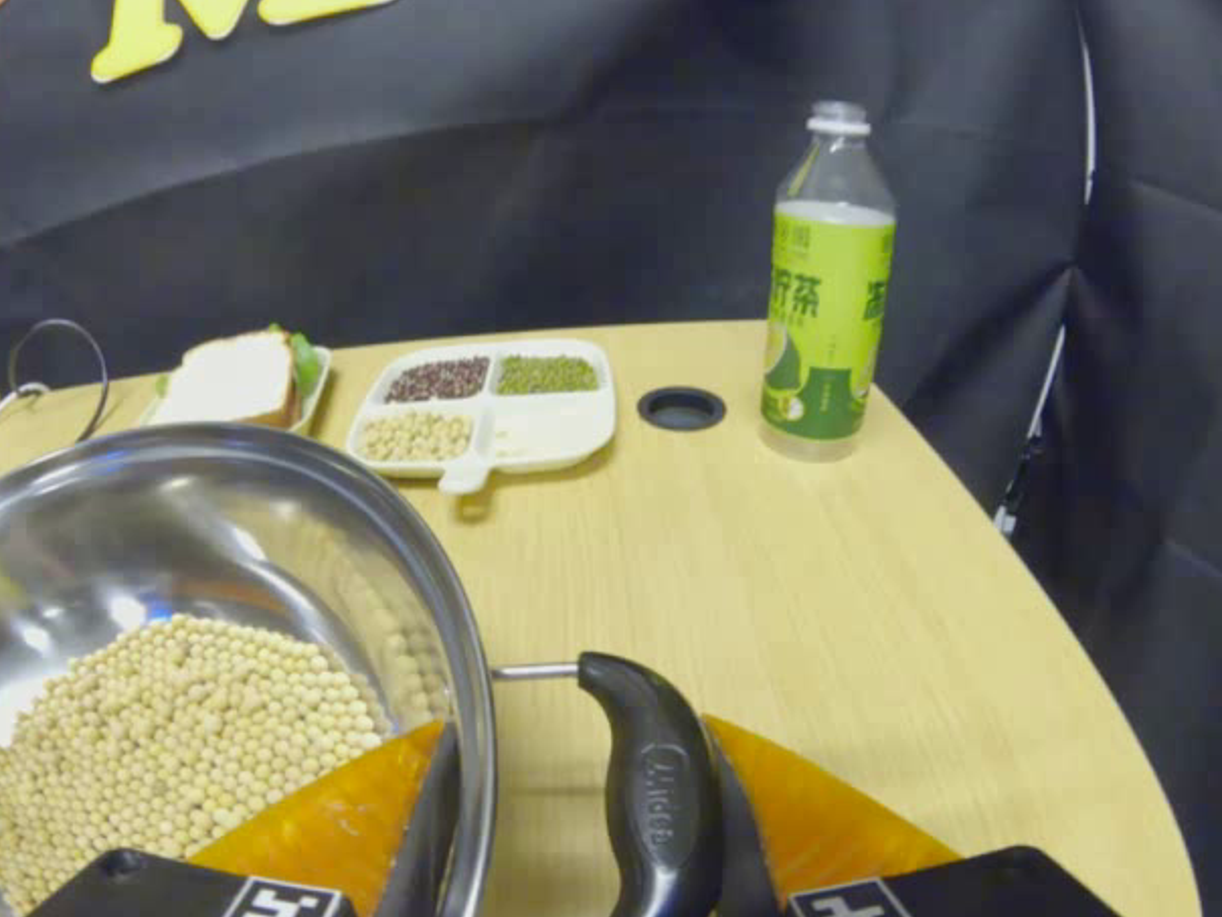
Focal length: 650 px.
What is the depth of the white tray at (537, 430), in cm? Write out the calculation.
Real size ≈ 16.3 cm
Edge pixels: (351, 428), (615, 406)
Apparent size = √((615 - 351)² + (428 - 406)²) = 265 px
Depth = focal length × real size / apparent size = 650 × 16.3 / 265 = 40.0 cm
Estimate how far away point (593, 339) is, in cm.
49.3
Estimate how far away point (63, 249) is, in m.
0.528
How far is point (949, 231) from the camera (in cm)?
55.8
